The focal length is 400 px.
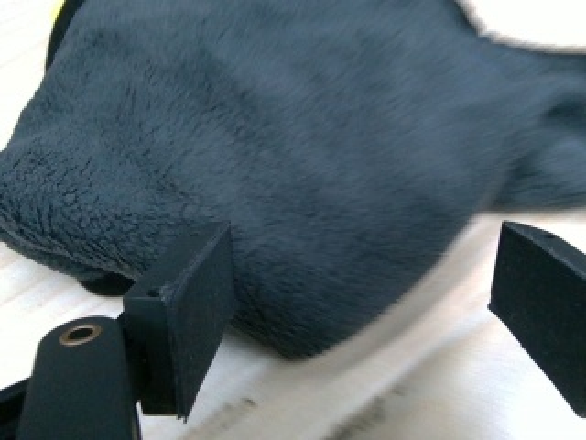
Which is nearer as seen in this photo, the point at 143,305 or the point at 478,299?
the point at 143,305

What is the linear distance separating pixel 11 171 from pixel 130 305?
0.075 meters

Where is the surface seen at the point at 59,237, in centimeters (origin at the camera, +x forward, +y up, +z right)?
(10.7, -0.4, -5.9)

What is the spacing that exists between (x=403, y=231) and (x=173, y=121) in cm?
8.5

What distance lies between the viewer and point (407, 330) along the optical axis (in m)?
0.122

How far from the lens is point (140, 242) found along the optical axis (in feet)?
0.344

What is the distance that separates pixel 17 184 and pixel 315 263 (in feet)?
0.272

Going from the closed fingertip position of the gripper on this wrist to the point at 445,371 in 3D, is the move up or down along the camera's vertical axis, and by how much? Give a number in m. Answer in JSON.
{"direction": "down", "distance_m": 0.038}

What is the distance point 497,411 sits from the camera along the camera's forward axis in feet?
0.353

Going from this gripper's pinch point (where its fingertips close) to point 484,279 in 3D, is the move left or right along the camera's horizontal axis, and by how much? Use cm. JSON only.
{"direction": "right", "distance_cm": 4.3}

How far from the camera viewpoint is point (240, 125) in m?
0.135

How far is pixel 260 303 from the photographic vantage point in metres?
0.100

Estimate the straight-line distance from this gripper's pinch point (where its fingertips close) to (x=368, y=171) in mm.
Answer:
24

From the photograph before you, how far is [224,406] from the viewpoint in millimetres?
119

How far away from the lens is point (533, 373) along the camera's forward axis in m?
0.111

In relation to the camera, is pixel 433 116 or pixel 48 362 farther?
pixel 433 116

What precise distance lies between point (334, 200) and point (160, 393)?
65 mm

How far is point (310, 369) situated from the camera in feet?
0.391

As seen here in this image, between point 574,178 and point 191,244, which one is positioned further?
point 574,178

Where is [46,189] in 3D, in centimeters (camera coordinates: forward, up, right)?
(11.2, 0.8, -6.5)

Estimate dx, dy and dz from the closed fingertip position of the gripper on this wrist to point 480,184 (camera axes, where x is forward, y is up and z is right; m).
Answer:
(0.007, 0.019, 0.038)

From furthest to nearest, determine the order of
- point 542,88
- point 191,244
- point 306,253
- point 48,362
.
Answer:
1. point 542,88
2. point 306,253
3. point 191,244
4. point 48,362

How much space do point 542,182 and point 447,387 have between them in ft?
0.245

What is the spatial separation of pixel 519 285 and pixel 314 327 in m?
0.049

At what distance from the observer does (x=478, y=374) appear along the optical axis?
4.44 inches

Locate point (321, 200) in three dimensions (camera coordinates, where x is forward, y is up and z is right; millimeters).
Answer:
(113, 5, 8)

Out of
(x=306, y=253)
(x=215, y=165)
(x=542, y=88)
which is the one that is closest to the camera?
(x=306, y=253)
